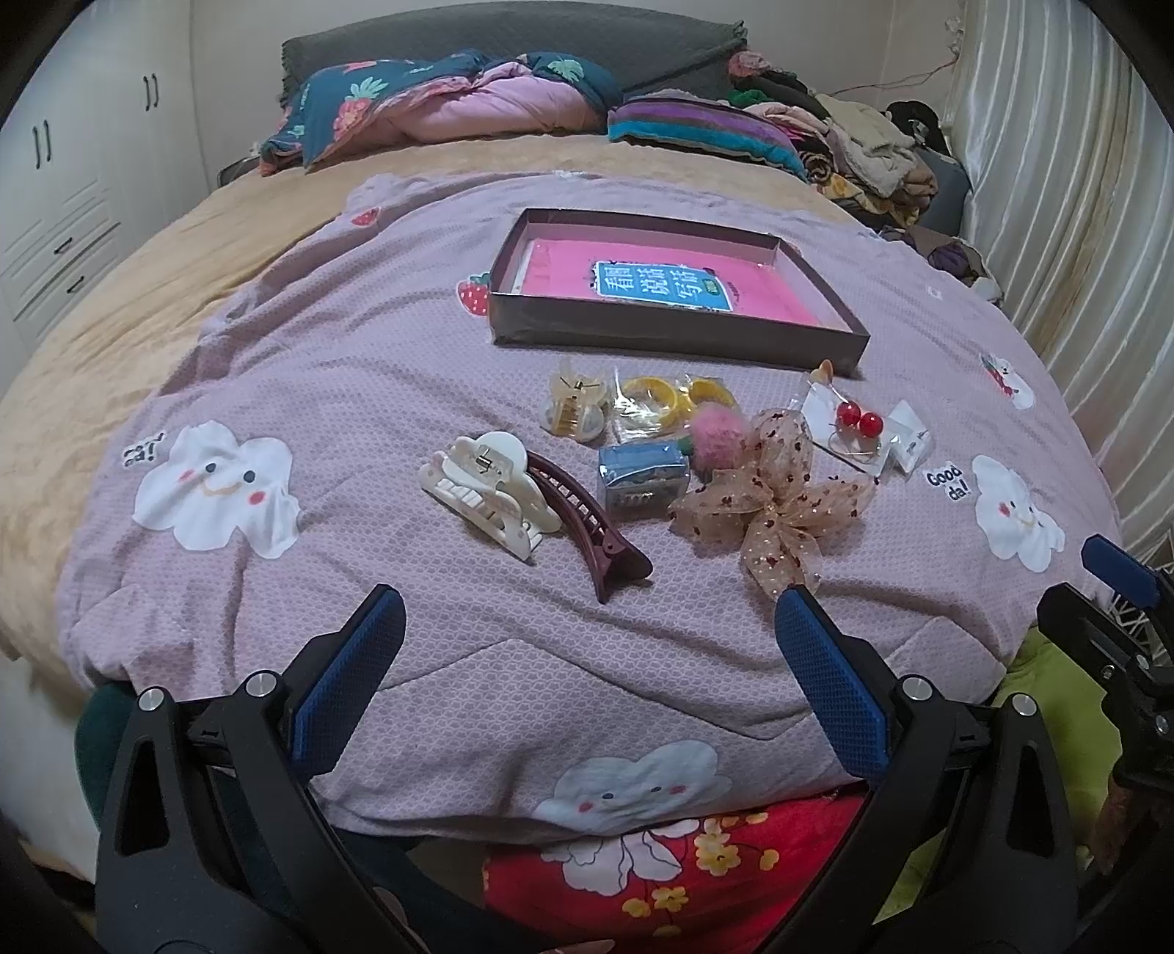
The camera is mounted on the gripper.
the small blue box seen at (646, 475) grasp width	46 mm.
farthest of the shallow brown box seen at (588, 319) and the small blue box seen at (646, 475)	The shallow brown box.
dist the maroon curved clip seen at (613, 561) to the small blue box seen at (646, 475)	49 mm.
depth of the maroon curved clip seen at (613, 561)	190 mm.
